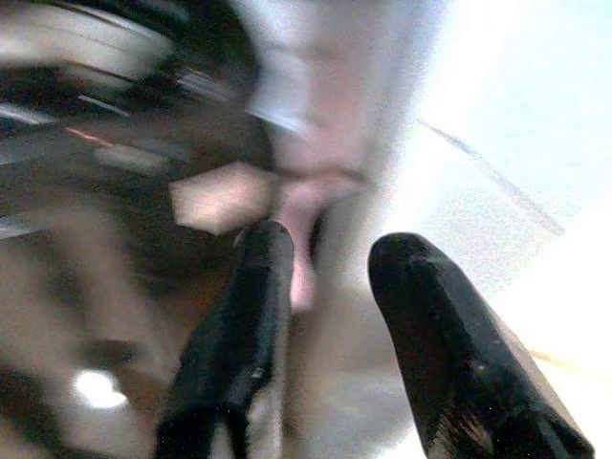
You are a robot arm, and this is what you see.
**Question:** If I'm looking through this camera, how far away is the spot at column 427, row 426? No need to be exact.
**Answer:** Roughly 7cm.

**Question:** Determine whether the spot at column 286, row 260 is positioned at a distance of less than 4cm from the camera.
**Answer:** no

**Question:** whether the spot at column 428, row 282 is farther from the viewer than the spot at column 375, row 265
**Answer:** no

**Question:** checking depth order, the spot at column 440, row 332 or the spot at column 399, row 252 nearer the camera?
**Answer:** Pretty sure it's the spot at column 440, row 332.

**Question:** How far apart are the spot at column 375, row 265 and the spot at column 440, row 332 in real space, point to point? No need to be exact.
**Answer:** Looks like 3cm.

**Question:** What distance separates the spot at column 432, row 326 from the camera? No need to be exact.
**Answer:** About 6cm.

